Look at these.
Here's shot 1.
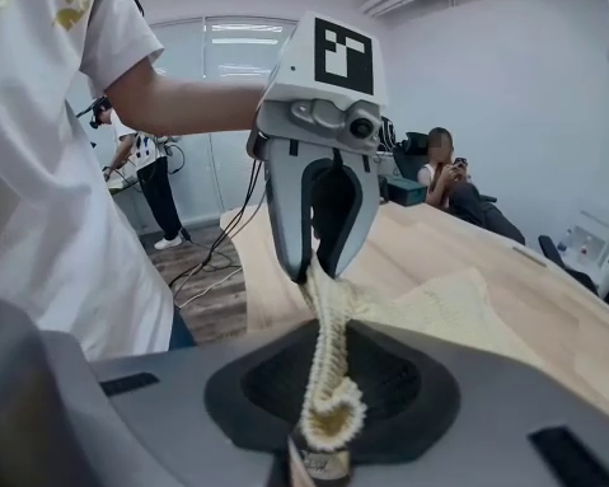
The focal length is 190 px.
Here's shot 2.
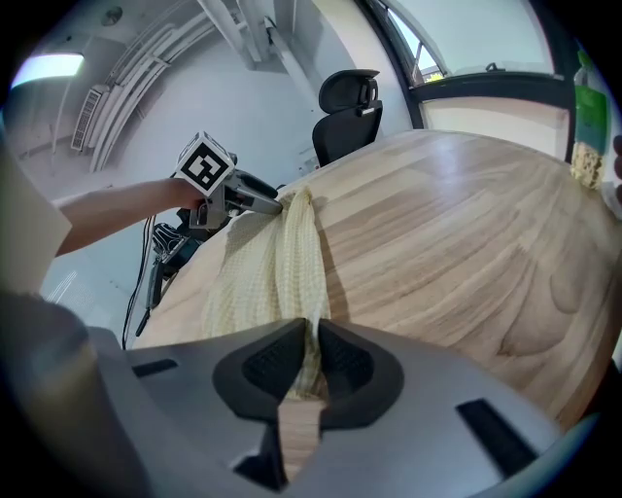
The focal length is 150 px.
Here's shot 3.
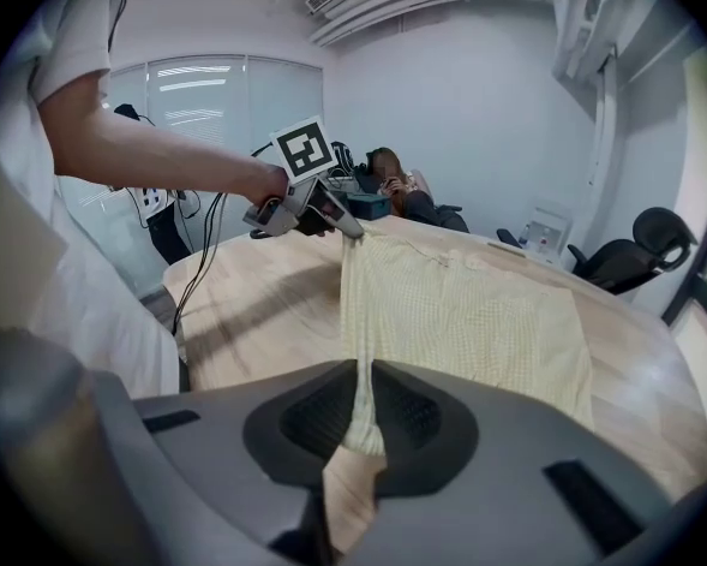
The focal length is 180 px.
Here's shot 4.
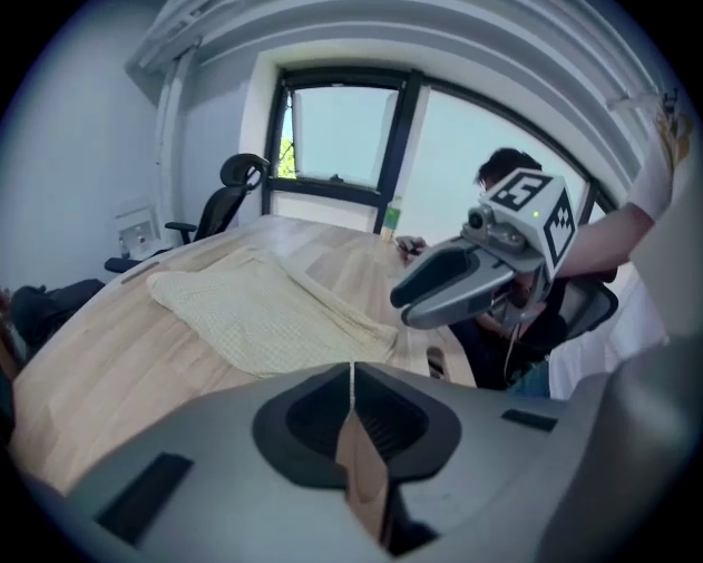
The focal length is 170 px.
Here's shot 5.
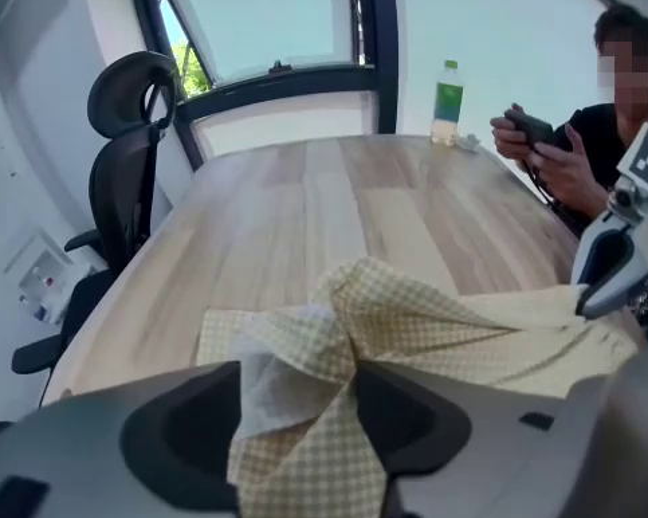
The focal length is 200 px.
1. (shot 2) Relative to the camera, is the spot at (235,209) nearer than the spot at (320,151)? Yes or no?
Yes
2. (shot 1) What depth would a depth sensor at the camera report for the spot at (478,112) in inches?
Roughly 43.9 in
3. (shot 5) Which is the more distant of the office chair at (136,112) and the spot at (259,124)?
The spot at (259,124)
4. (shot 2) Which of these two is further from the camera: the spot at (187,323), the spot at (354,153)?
The spot at (354,153)
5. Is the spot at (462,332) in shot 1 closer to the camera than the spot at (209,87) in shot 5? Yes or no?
Yes
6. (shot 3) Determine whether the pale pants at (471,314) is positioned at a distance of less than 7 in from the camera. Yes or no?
No
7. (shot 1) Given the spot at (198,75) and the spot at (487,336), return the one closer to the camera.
The spot at (487,336)
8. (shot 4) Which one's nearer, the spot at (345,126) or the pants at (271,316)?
The pants at (271,316)
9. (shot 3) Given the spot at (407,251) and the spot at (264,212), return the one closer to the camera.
The spot at (264,212)
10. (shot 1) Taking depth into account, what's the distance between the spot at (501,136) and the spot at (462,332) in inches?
Roughly 79.1 in
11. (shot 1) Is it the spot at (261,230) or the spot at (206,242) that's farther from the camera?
The spot at (206,242)
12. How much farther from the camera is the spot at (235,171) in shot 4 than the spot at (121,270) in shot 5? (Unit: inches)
9.8 in
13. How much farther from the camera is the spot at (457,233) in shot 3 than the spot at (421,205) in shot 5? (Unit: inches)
10.1 in
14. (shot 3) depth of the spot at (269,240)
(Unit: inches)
Roughly 19.2 in
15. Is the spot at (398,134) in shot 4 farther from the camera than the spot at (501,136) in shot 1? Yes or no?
No
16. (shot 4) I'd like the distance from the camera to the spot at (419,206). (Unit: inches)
Roughly 40.2 in
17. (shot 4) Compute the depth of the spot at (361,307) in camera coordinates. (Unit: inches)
Roughly 12.0 in
